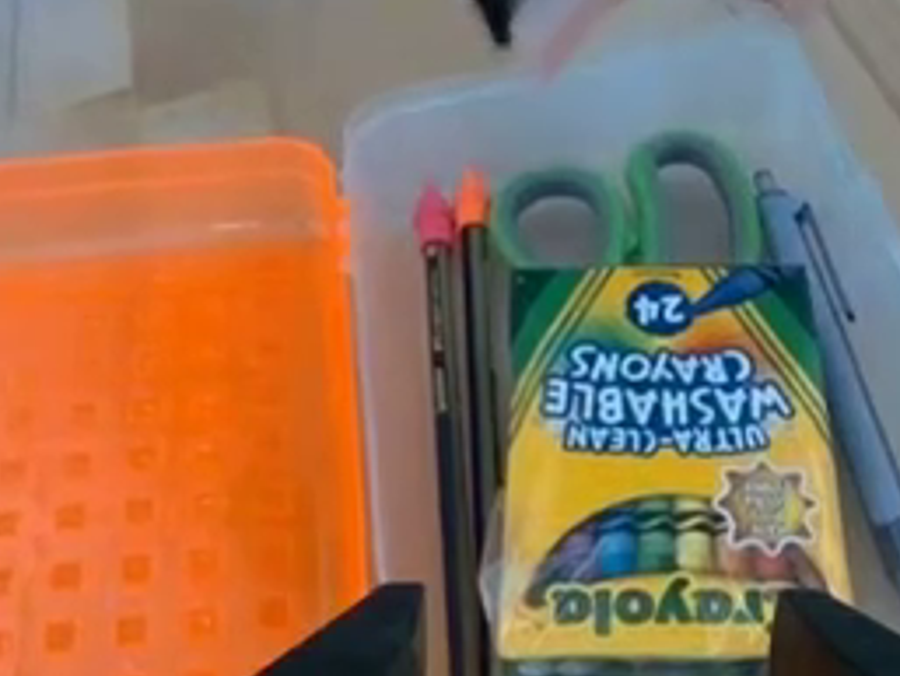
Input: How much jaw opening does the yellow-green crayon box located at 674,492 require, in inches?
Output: 2.7 inches.
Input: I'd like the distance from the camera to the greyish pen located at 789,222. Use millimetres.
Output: 311 millimetres.
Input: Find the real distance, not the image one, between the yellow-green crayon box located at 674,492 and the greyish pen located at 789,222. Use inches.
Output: 4.3 inches.
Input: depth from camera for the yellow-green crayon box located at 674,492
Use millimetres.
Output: 239 millimetres.
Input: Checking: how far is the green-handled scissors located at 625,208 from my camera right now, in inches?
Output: 12.9 inches.
